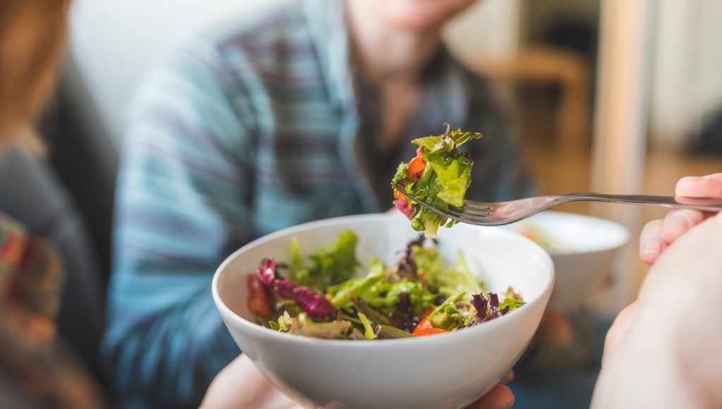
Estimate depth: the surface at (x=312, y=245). 0.480m
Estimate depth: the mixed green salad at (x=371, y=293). 0.458m
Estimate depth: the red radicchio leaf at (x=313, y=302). 0.426m
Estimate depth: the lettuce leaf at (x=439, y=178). 0.408m
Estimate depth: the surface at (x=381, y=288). 0.459m
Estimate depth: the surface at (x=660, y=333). 0.391m
